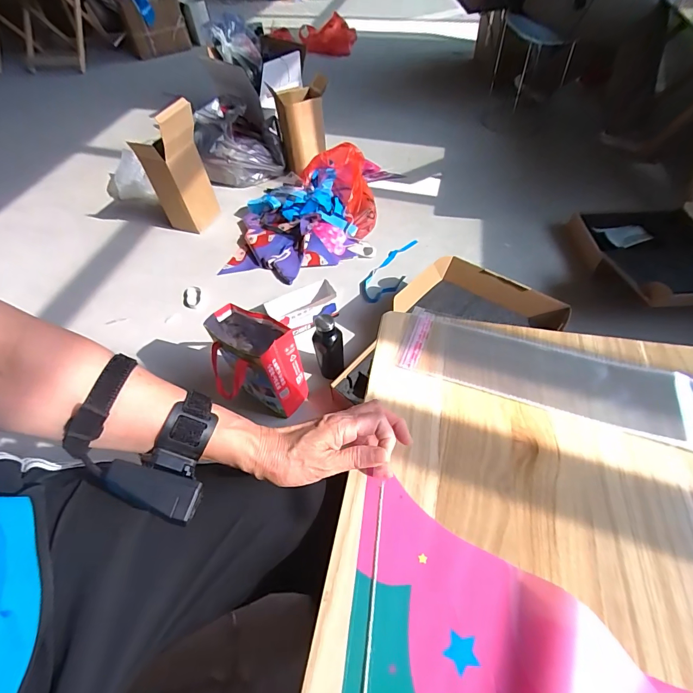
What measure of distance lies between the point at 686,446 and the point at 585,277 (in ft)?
3.301

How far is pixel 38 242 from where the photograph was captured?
1.706 meters

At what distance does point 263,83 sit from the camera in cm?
165.5

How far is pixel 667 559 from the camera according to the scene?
32.7 centimetres

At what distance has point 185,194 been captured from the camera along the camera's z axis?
1431 millimetres

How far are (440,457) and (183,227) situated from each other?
4.948 ft

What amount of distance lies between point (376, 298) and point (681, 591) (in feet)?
3.309

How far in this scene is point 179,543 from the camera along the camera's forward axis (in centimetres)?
34.0

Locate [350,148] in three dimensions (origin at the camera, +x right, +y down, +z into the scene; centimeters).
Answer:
(1.6, -76.3, 145.6)

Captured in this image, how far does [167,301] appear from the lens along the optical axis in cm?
136.9

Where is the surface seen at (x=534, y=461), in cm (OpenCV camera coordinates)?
(19.1, 11.6, 38.4)

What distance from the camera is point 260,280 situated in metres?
1.333

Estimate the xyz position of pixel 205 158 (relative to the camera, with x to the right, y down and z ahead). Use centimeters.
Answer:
(-62.2, -83.1, 166.3)

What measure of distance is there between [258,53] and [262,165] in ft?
1.565

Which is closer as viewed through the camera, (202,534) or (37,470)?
(202,534)

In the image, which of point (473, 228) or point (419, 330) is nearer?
point (419, 330)

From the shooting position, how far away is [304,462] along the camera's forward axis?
1.036ft

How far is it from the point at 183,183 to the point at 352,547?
4.729 feet

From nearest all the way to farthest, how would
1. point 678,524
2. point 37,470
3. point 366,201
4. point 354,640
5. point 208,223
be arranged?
point 354,640 < point 678,524 < point 37,470 < point 366,201 < point 208,223

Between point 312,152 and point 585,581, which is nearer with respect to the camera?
point 585,581

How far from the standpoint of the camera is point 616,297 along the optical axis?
1166mm

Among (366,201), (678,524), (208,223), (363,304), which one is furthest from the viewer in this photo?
(208,223)

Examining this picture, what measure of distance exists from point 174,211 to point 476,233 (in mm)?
1177
